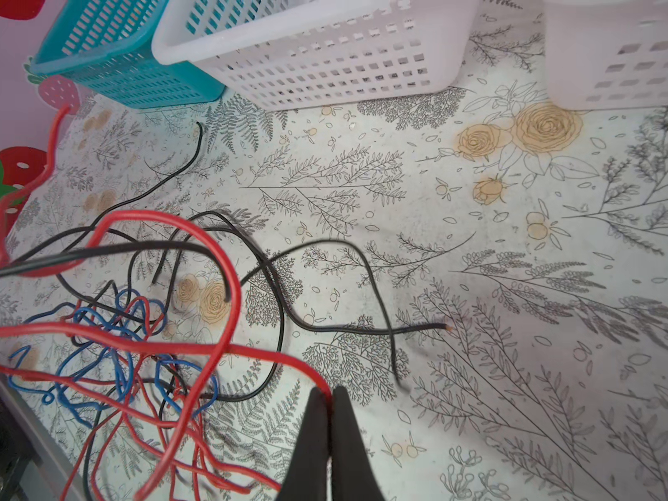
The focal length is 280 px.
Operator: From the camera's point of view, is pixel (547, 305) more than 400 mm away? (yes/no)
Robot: No
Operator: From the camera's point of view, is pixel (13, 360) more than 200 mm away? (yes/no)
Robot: Yes
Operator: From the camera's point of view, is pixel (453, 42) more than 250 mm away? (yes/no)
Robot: No
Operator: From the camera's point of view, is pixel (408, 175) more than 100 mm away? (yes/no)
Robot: Yes
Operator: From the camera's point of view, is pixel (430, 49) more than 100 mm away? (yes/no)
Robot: Yes
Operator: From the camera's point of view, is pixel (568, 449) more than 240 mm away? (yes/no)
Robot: No
